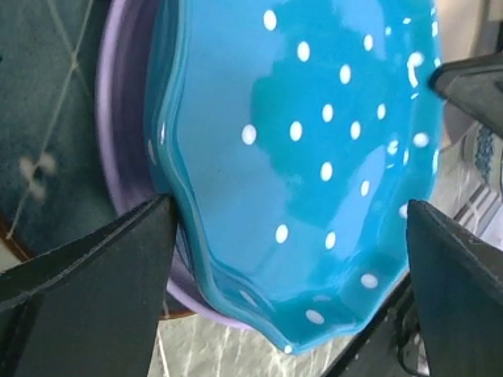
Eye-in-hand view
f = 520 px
can see the lavender plate: yes
the teal dotted plate at (302, 92) offset from the fingertips along pointing direction: 73 mm
